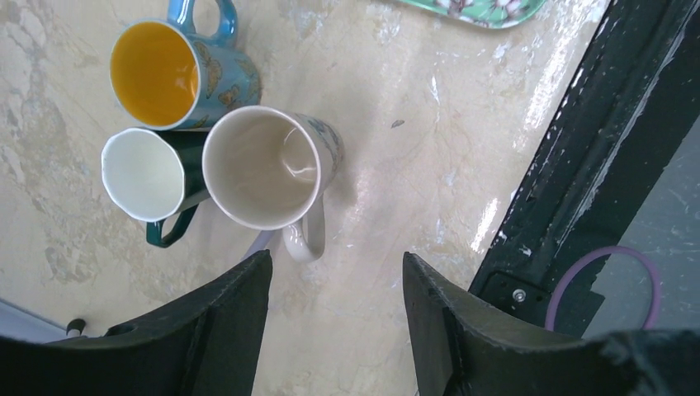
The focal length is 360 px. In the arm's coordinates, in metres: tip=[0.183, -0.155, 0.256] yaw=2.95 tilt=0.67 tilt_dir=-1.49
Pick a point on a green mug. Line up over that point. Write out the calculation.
Green mug: at (144, 178)
Going straight down, the gripper lands at: (392, 179)
Offset right in the image ~ -0.217 m
Offset up in the image ~ 0.009 m
Image right, in the arm's axes = (cos(yaw), sin(yaw)) = (cos(2.95), sin(2.95)) = (-0.982, 0.190)
Image up, in the arm's axes = (-sin(yaw), cos(yaw)) = (-0.190, -0.982)
Move = offset right * image right + offset up * image up = -0.217 * (-0.982, 0.190) + 0.009 * (-0.190, -0.982) = (0.211, -0.050) m
Goal = tip + move = (0.183, -0.155) + (0.211, -0.050) = (0.394, -0.205) m
Length of the move = sqrt(0.211**2 + (-0.050)**2) = 0.217 m
Lined up already (within 0.02 m)? 0.217 >= 0.02, so no
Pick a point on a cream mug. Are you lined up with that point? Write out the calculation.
Cream mug: at (261, 164)
Going straight down, the gripper lands at: (392, 179)
Offset right in the image ~ -0.117 m
Offset up in the image ~ 0.020 m
Image right, in the arm's axes = (cos(yaw), sin(yaw)) = (cos(2.95), sin(2.95)) = (-0.982, 0.190)
Image up, in the arm's axes = (-sin(yaw), cos(yaw)) = (-0.190, -0.982)
Move = offset right * image right + offset up * image up = -0.117 * (-0.982, 0.190) + 0.020 * (-0.190, -0.982) = (0.111, -0.042) m
Goal = tip + move = (0.183, -0.155) + (0.111, -0.042) = (0.294, -0.197) m
Length of the move = sqrt(0.111**2 + (-0.042)**2) = 0.119 m
Lined up (within 0.02 m)? 0.119 >= 0.02, so no
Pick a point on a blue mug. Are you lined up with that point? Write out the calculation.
Blue mug: at (166, 74)
Going straight down, the gripper lands at: (392, 179)
Offset right in the image ~ -0.201 m
Offset up in the image ~ 0.102 m
Image right, in the arm's axes = (cos(yaw), sin(yaw)) = (cos(2.95), sin(2.95)) = (-0.982, 0.190)
Image up, in the arm's axes = (-sin(yaw), cos(yaw)) = (-0.190, -0.982)
Move = offset right * image right + offset up * image up = -0.201 * (-0.982, 0.190) + 0.102 * (-0.190, -0.982) = (0.178, -0.138) m
Goal = tip + move = (0.183, -0.155) + (0.178, -0.138) = (0.361, -0.293) m
Length of the move = sqrt(0.178**2 + (-0.138)**2) = 0.225 m
Lined up (within 0.02 m)? 0.225 >= 0.02, so no
